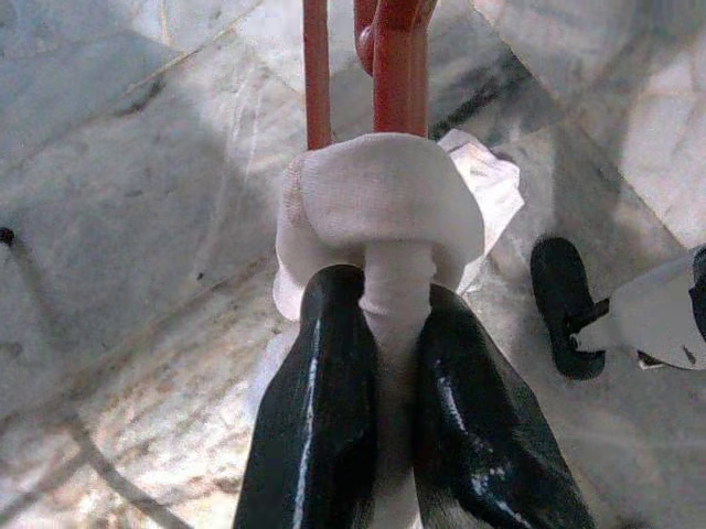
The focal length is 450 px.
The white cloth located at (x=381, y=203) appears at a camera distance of 7.2 centimeters.
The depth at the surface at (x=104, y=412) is 61.6 centimeters.
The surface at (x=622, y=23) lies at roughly 63.1 centimeters from the camera.
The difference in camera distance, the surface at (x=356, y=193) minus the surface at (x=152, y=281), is -55.3 centimeters.
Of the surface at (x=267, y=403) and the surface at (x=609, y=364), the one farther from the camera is the surface at (x=609, y=364).
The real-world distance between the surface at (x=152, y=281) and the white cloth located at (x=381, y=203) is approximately 62.9 centimeters.
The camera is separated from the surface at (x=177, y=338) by 62.1 centimeters.
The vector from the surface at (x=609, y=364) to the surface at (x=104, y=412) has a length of 70.1 centimeters.
